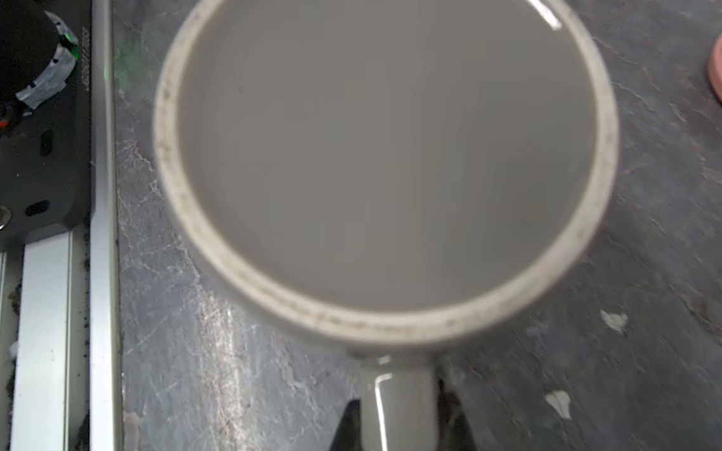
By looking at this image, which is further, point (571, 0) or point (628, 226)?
point (571, 0)

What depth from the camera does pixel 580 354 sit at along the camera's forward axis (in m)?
0.176

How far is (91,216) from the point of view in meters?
0.228

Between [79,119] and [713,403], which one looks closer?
[713,403]

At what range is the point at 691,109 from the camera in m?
0.209

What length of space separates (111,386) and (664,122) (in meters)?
0.287

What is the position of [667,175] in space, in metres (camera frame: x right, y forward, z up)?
(0.153, 0.198, 0.023)

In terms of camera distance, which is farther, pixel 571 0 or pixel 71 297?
pixel 571 0

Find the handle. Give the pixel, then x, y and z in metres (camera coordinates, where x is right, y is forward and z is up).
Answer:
(398, 396), at (0.007, 0.075, -0.027)

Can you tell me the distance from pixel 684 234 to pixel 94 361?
0.269 m

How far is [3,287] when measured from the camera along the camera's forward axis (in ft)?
0.714

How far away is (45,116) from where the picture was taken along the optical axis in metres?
0.238

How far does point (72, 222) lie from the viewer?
0.720 feet

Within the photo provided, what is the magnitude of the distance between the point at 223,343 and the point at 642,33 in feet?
0.900

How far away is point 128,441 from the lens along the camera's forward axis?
0.189 meters

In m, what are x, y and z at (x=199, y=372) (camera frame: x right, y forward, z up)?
(-0.067, 0.194, -0.057)

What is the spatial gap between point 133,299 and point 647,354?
225 millimetres

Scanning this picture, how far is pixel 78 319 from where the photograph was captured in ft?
0.682
